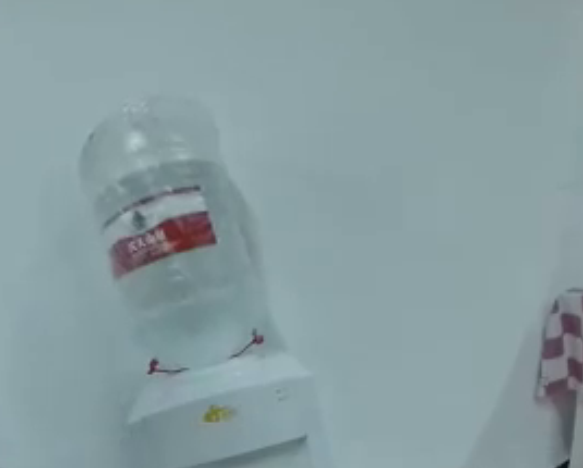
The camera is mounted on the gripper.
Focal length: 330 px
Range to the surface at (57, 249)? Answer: 24.5 inches.
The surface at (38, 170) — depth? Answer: 25.2 inches.
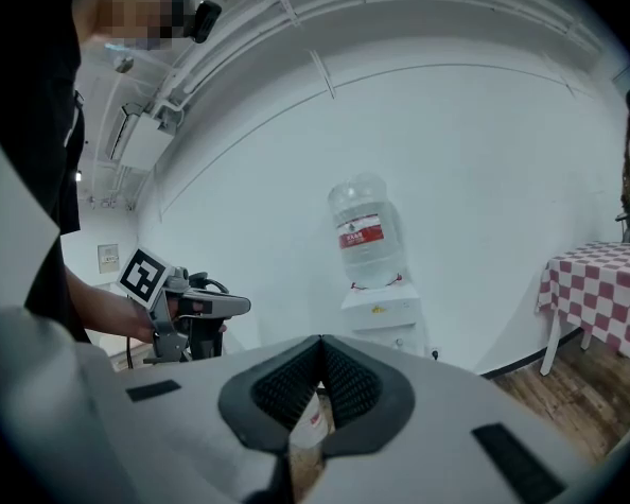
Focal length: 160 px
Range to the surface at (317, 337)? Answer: 4.1 inches.
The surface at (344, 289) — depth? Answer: 32.9 inches.
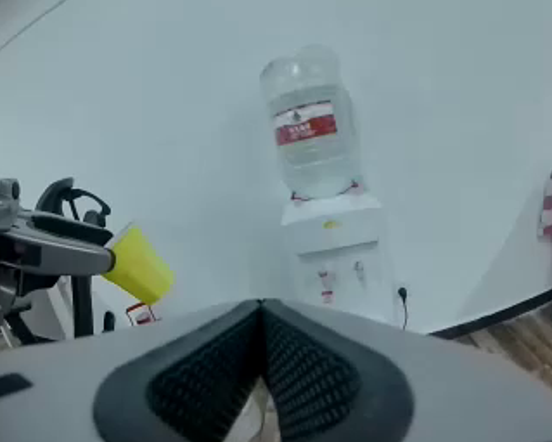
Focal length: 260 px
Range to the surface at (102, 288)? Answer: 50.0 inches.
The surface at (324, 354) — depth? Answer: 3.2 inches.
